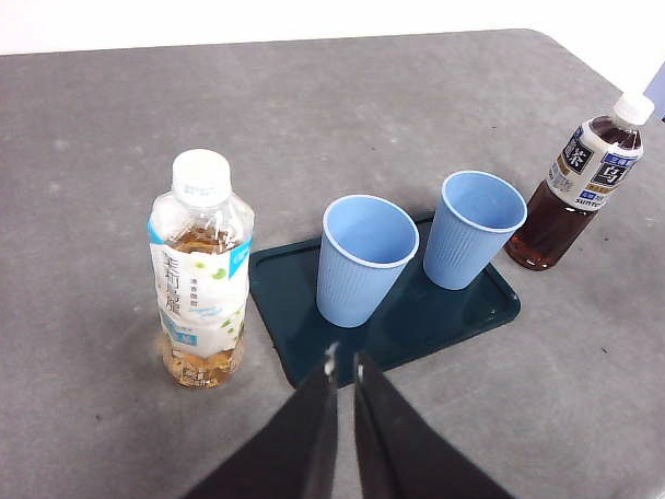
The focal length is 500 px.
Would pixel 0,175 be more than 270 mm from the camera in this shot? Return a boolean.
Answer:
true
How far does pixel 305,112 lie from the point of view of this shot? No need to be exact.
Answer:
702 mm
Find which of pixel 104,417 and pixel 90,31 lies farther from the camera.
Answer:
pixel 90,31
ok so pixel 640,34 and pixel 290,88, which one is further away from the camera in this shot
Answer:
pixel 640,34
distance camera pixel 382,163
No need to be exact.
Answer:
661 mm
